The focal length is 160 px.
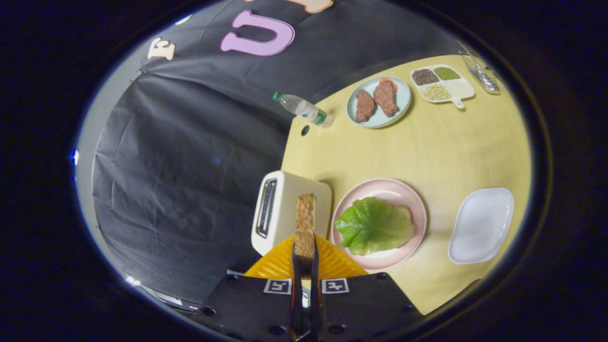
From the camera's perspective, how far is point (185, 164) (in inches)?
25.36

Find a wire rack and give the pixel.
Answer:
[481, 73]

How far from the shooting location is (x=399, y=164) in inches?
11.30

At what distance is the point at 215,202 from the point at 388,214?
2.680 feet

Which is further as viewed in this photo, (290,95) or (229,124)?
(229,124)

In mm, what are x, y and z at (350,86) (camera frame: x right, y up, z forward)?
(164, 409, 495)

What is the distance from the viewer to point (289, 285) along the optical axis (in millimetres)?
61

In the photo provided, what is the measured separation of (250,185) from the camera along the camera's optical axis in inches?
33.06

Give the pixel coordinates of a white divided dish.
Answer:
[459, 88]

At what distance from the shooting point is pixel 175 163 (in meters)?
0.605

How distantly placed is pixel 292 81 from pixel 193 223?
0.980 m

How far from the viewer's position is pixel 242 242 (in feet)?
2.610

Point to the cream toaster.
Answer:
(280, 214)

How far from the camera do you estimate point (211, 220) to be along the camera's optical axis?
710 mm

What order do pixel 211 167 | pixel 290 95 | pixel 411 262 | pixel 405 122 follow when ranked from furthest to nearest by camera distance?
pixel 211 167, pixel 290 95, pixel 405 122, pixel 411 262

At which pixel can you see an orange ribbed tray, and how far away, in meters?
[332, 263], 0.089 meters

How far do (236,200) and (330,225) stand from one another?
2.053ft

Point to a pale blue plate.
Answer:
(402, 95)

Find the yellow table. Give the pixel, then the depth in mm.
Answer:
(427,147), 240 mm

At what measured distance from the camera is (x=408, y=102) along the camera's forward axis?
26.1 cm

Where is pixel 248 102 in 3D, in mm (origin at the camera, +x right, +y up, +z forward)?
(-356, 510, 782)

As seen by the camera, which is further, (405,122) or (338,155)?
(338,155)

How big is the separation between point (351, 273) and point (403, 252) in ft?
0.701
